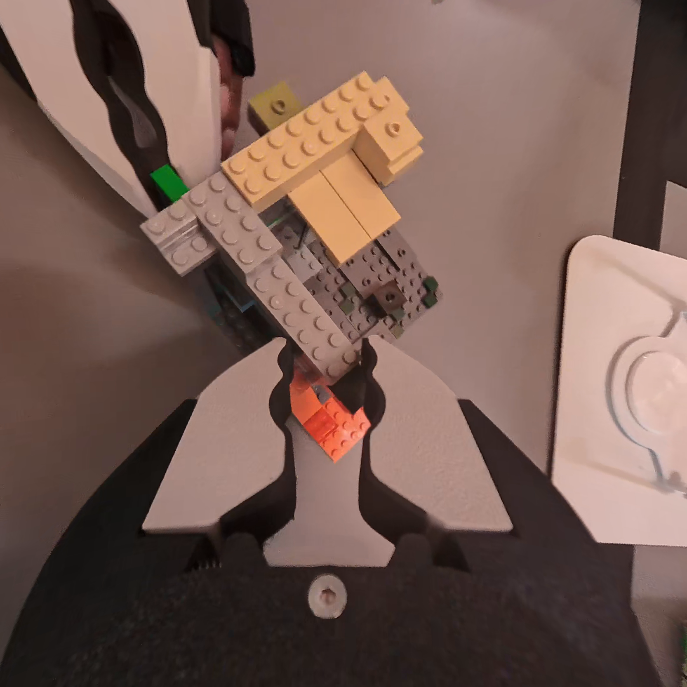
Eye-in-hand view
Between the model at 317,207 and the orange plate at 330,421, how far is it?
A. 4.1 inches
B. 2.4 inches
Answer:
A.
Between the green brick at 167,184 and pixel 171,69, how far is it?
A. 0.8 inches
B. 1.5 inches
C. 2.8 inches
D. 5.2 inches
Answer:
B.
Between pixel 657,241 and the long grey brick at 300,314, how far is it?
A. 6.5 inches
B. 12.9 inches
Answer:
B.
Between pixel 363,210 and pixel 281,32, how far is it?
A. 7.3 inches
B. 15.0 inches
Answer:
A.
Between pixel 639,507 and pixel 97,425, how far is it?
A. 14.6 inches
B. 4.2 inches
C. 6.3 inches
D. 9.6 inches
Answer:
A.
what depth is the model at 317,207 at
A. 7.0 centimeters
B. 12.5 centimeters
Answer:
B.
